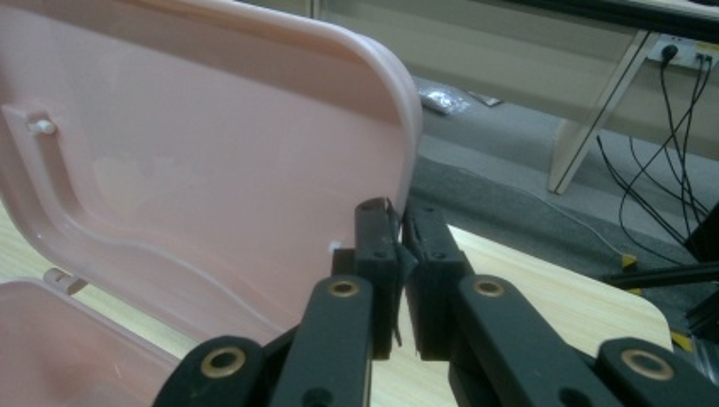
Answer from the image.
distance camera the spot at (462, 83)
[feet] Digits only.
5.0
For this image, determine the depth of the spot at (592, 116). [feet] Digits only.
4.4
What's the distance to the spot at (529, 114) from the camera position? [feet] Digits only.
6.9
